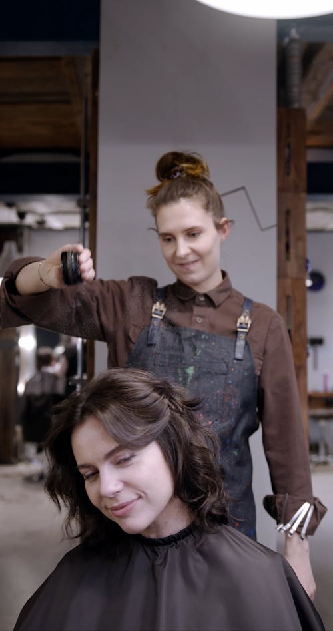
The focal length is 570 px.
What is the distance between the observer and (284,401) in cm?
145

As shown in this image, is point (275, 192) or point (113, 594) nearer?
point (113, 594)

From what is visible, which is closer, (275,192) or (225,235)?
(225,235)

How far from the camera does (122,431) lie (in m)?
1.02

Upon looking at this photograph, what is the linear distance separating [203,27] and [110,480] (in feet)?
4.73

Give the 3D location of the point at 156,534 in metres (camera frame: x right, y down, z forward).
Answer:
(-0.02, 0.45, 1.18)

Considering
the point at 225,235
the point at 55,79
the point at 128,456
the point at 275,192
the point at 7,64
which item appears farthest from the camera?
the point at 55,79

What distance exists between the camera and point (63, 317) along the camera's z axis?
1.20 metres

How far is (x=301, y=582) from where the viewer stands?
1313mm

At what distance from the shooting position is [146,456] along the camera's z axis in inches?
40.9

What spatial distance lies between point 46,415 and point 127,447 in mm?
243

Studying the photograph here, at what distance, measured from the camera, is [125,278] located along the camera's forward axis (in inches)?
62.0

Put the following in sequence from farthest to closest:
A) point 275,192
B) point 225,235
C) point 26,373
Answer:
point 275,192
point 225,235
point 26,373

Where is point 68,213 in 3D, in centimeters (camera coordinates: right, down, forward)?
(-23, -24, 132)

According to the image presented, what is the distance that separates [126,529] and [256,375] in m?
0.54

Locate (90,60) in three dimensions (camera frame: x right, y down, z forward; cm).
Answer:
(-25, -84, 189)

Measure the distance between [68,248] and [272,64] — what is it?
1121 millimetres

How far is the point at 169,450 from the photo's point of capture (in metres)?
1.08

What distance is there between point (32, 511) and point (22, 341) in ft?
1.18

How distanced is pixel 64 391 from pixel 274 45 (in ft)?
4.23

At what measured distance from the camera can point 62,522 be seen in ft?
3.98

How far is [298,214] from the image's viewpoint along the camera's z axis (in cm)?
201
